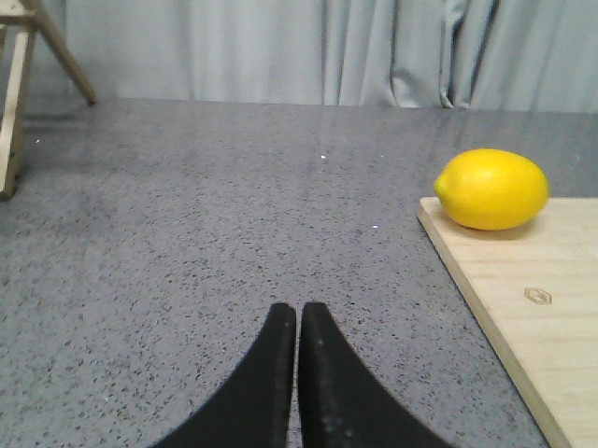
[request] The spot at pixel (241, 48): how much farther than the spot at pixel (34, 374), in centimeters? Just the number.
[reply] 42.1
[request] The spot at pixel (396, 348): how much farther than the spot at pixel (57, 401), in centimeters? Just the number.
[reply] 4.2
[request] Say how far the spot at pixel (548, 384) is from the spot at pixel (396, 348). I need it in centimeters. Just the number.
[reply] 8.3
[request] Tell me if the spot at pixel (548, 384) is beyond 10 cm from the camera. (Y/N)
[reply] Y
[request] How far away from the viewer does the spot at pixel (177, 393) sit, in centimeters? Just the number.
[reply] 25.5
